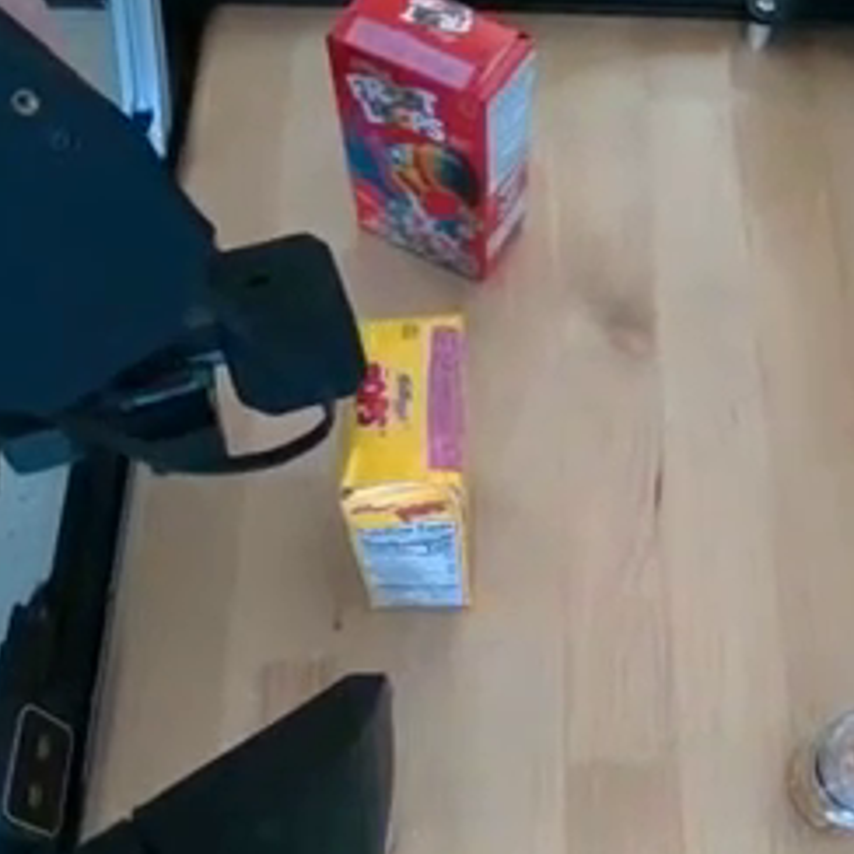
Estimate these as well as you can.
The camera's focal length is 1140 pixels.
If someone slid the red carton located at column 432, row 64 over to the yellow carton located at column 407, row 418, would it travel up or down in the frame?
Down
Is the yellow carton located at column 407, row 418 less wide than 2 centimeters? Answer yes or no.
No
